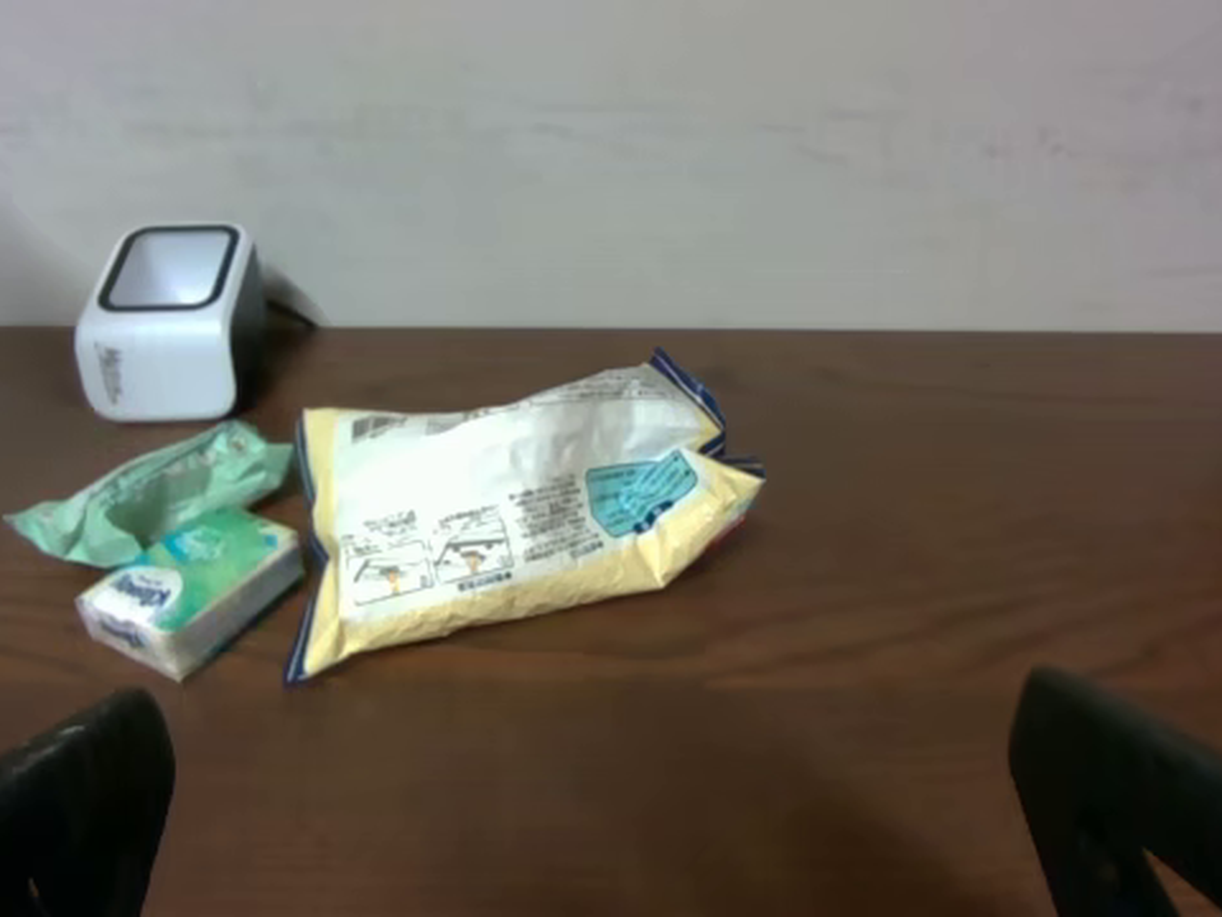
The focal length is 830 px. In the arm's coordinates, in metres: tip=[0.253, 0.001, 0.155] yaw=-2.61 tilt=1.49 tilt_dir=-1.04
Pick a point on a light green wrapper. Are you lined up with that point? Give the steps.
Light green wrapper: at (212, 472)
Going straight down, the gripper lands: below the picture
Gap right in the picture ≈ -0.176 m
Gap up in the picture ≈ 0.273 m
Picture right, in the arm's axes = (cos(yaw), sin(yaw)) = (cos(-2.61), sin(-2.61)) = (-0.862, -0.507)
Picture up, in the arm's axes = (-sin(yaw), cos(yaw)) = (0.507, -0.862)
Move = gap right × picture right + gap up × picture up = -0.176 × (-0.862, -0.507) + 0.273 × (0.507, -0.862) = (0.290, -0.146) m
Target = tip + move = (0.253, 0.001) + (0.290, -0.146) = (0.543, -0.145) m
Length of the move = √(0.290² + (-0.146)²) = 0.325 m
Lined up (within 0.02 m)? 0.325 ≥ 0.02, so no
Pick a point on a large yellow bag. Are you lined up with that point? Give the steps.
Large yellow bag: at (528, 508)
Going straight down, the gripper lands: below the picture
Gap right in the picture ≈ -0.021 m
Gap up in the picture ≈ 0.213 m
Picture right, in the arm's axes = (cos(yaw), sin(yaw)) = (cos(-2.61), sin(-2.61)) = (-0.862, -0.507)
Picture up, in the arm's axes = (-sin(yaw), cos(yaw)) = (0.507, -0.862)
Move = gap right × picture right + gap up × picture up = -0.021 × (-0.862, -0.507) + 0.213 × (0.507, -0.862) = (0.126, -0.173) m
Target = tip + move = (0.253, 0.001) + (0.126, -0.173) = (0.379, -0.172) m
Length of the move = √(0.126² + (-0.173)²) = 0.214 m
Lined up (within 0.02 m)? 0.214 ≥ 0.02, so no
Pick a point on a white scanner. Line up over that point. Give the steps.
White scanner: at (171, 322)
Going straight down, the gripper lands: below the picture
Gap right in the picture ≈ -0.231 m
Gap up in the picture ≈ 0.373 m
Picture right, in the arm's axes = (cos(yaw), sin(yaw)) = (cos(-2.61), sin(-2.61)) = (-0.862, -0.507)
Picture up, in the arm's axes = (-sin(yaw), cos(yaw)) = (0.507, -0.862)
Move = gap right × picture right + gap up × picture up = -0.231 × (-0.862, -0.507) + 0.373 × (0.507, -0.862) = (0.388, -0.204) m
Target = tip + move = (0.253, 0.001) + (0.388, -0.204) = (0.641, -0.203) m
Length of the move = √(0.388² + (-0.204)²) = 0.438 m
Lined up before the move (within 0.02 m)? 0.438 ≥ 0.02, so no
